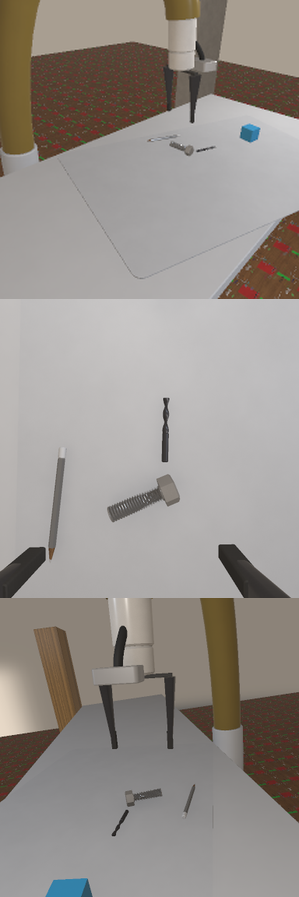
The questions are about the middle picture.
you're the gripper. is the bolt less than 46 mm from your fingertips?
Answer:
no
